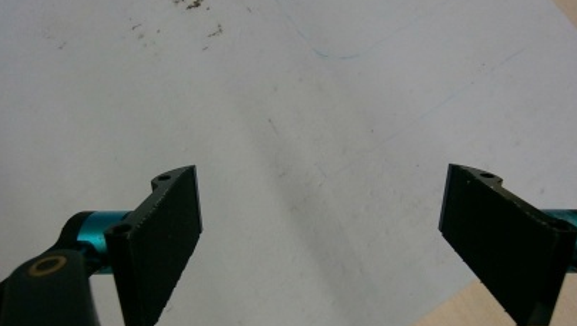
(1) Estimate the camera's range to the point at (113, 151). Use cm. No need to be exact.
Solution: around 25 cm
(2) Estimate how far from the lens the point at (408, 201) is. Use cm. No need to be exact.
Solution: around 24 cm
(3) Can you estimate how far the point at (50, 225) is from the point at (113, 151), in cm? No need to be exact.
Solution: around 7 cm
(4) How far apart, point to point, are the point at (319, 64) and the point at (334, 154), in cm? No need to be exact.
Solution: around 8 cm
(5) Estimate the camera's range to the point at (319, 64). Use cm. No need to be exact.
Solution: around 26 cm
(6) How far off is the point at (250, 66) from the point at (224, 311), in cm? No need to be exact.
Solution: around 19 cm
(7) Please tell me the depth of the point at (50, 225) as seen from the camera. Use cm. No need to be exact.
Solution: around 24 cm
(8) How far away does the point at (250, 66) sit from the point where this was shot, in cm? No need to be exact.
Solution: around 26 cm
